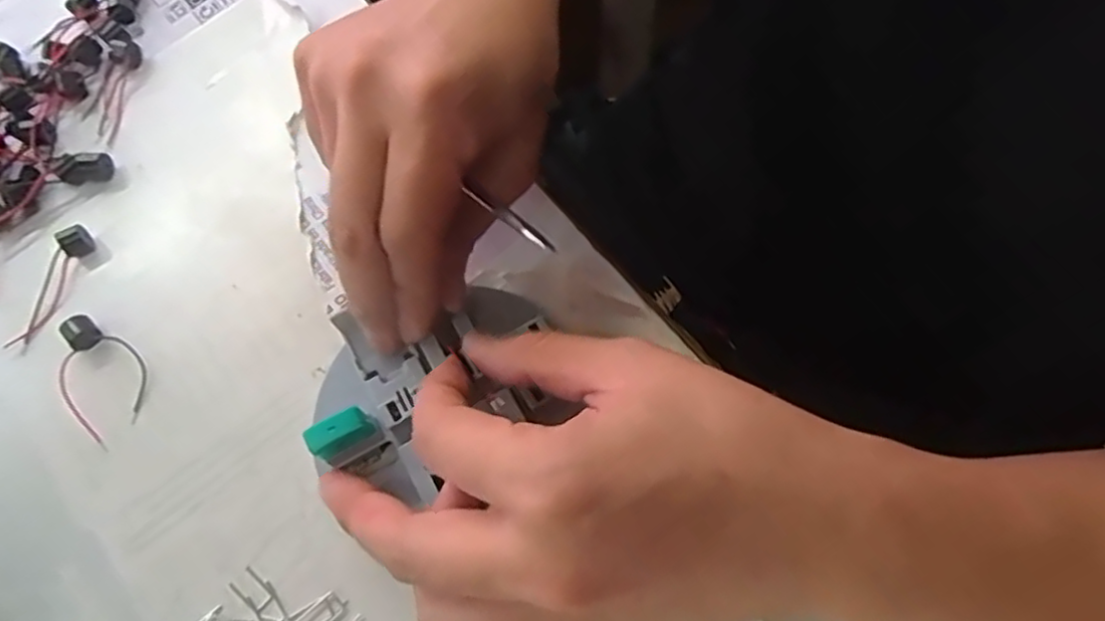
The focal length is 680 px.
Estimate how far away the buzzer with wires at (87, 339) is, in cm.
27.0
